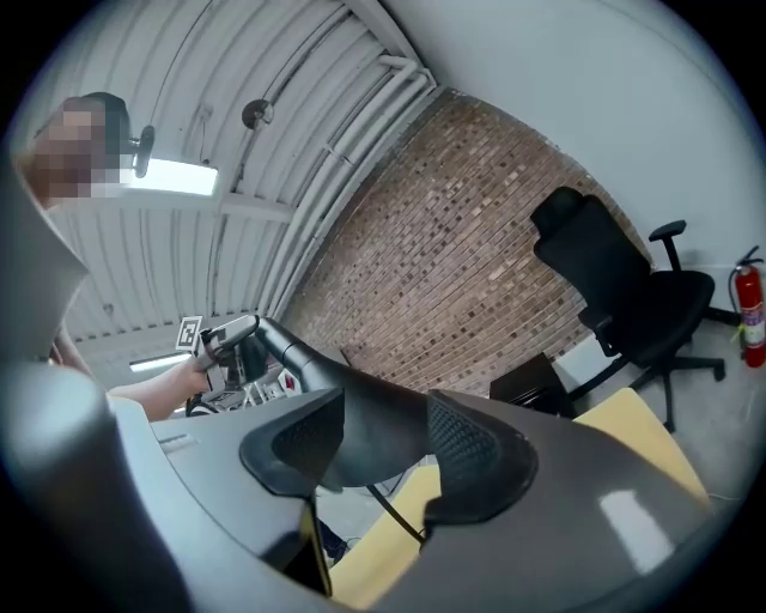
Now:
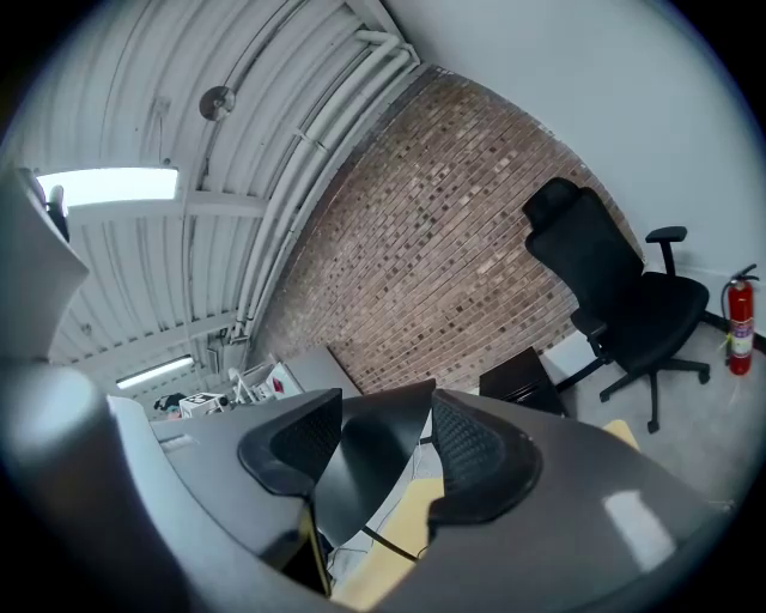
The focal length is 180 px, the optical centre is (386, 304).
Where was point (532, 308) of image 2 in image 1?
[542, 314]
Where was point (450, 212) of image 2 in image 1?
[463, 222]
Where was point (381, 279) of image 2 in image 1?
[396, 285]
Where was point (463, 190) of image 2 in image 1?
[476, 202]
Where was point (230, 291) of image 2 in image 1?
[252, 291]
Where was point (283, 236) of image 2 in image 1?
[306, 242]
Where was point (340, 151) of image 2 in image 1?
[363, 166]
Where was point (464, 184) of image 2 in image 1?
[477, 197]
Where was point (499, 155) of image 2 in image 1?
[509, 169]
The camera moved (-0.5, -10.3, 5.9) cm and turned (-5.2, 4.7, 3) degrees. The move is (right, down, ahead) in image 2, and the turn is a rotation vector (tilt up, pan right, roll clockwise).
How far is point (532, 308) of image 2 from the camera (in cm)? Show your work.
Match in image 1: (542, 314)
Lens distortion: too large to triangulate
Estimated depth ≈ 99.0 cm
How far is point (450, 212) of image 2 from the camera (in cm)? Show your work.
Match in image 1: (463, 222)
Lens distortion: too large to triangulate
Estimated depth ≈ 109.2 cm
